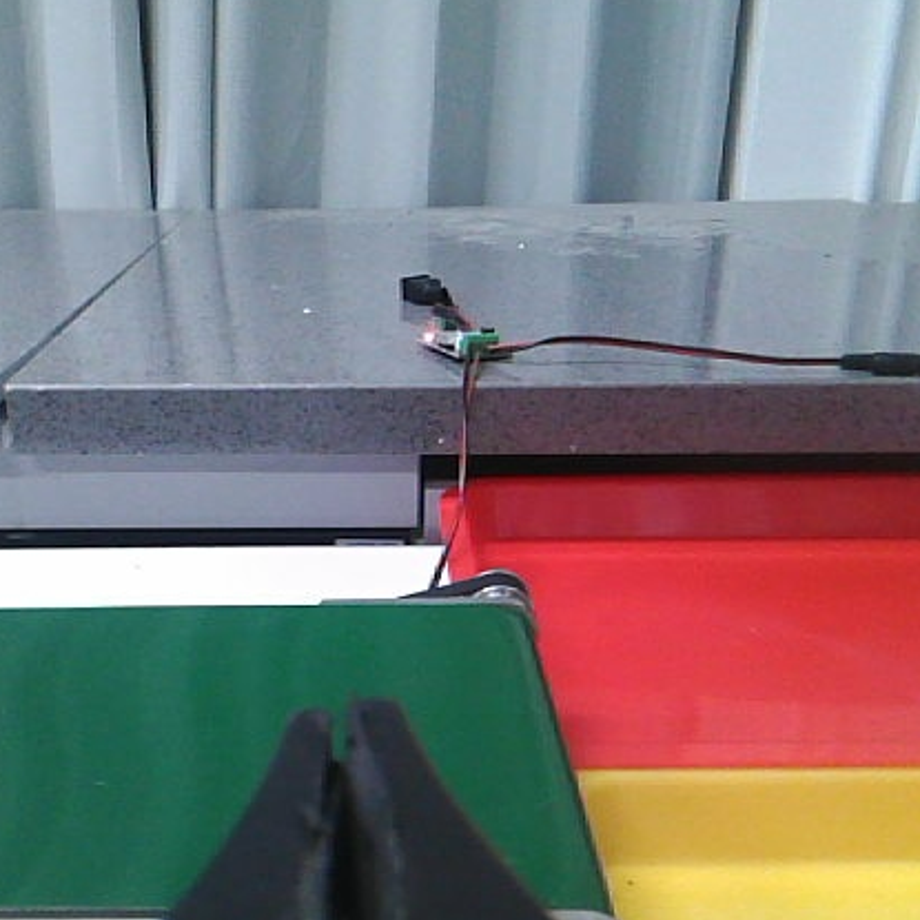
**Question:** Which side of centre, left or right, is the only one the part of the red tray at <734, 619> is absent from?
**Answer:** left

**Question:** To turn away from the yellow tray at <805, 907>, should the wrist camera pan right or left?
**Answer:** left

